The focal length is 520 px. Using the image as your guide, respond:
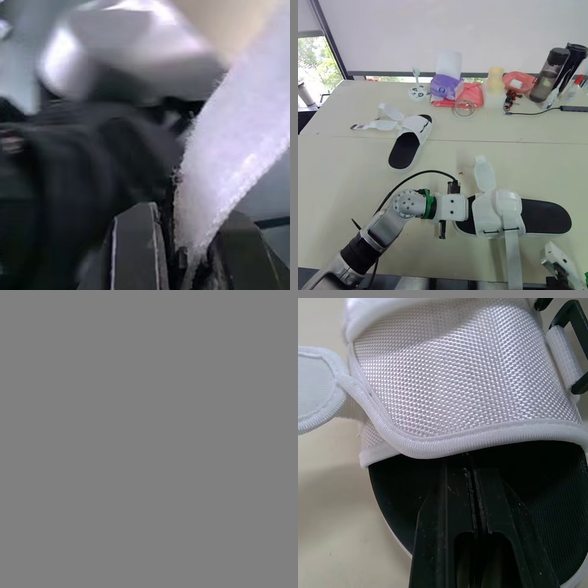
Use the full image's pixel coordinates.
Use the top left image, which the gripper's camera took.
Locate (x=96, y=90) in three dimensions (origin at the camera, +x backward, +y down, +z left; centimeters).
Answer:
(-35.5, -3.6, 3.3)

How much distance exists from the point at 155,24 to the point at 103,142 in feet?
0.364

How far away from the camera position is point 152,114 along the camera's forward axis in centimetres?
35.2

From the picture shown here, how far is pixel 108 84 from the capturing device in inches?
13.82

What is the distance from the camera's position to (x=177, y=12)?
0.159 meters

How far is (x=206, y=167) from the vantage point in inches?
3.30

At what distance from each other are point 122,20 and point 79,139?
0.122 metres

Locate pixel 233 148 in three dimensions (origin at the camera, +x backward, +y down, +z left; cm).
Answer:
(-8.1, 0.1, -1.3)

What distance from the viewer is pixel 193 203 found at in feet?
0.271

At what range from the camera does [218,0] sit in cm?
14.8

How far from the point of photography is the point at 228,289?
69 mm

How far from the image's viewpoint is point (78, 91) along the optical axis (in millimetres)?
360

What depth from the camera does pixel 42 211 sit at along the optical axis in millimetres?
221

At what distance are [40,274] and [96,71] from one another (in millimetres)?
166

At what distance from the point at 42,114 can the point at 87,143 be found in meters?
0.053

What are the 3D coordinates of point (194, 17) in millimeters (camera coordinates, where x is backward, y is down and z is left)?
(-154, -36, -14)

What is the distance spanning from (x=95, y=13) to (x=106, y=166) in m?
0.147
